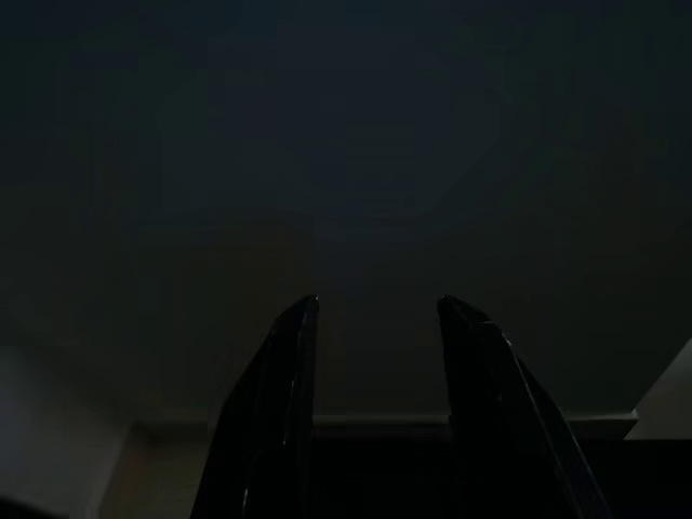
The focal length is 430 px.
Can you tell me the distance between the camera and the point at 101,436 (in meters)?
0.833

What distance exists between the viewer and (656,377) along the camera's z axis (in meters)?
0.636

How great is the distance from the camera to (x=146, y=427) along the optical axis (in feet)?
2.769

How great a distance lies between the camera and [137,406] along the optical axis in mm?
800

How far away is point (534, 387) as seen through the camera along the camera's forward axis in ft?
0.256

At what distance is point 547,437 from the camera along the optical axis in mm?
68
